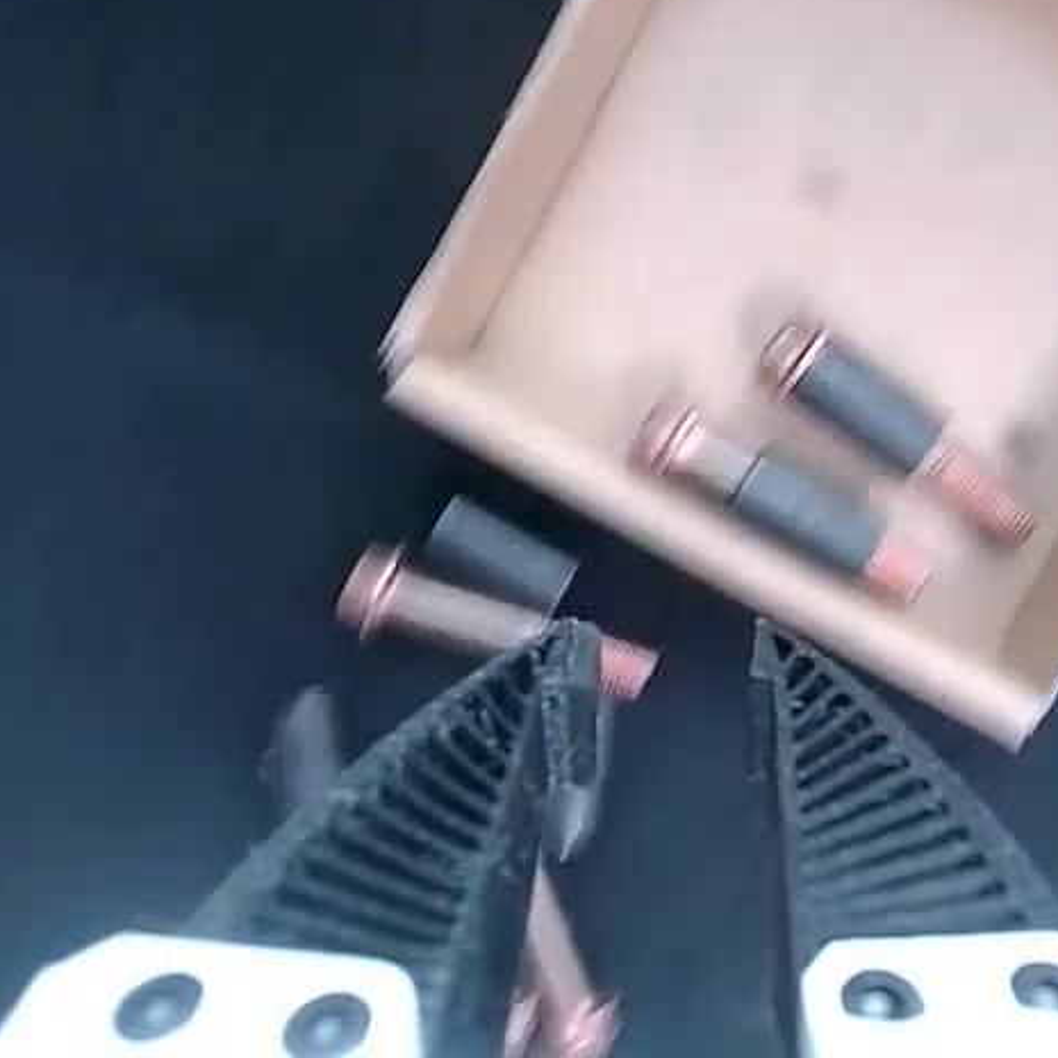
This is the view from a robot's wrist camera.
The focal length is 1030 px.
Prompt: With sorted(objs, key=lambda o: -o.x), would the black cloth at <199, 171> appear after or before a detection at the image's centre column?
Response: after

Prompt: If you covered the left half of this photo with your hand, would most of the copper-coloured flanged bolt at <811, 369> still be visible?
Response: yes

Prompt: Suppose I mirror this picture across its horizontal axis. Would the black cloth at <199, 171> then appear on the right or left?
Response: left

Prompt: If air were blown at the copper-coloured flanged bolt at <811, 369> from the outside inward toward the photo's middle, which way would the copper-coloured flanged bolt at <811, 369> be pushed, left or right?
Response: left

